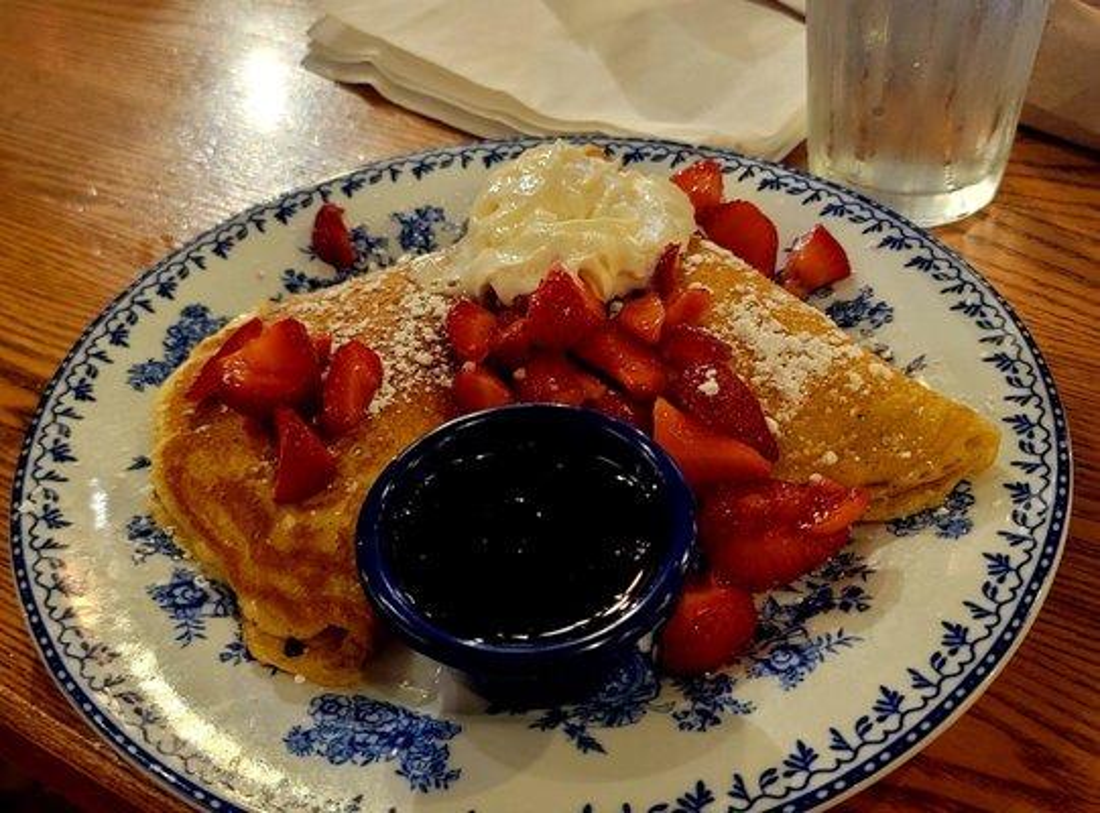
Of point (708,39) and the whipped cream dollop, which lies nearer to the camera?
The whipped cream dollop is closer to the camera.
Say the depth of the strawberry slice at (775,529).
Close to 43.5 cm.
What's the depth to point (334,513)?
44.3 cm.
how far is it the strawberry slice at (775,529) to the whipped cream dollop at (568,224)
Somewhere around 10.7 cm.
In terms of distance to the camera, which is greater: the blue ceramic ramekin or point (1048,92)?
I'd go with point (1048,92).
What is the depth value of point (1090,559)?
It's roughly 44.4 cm from the lens.
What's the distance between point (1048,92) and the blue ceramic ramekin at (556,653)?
Approximately 28.8 cm.
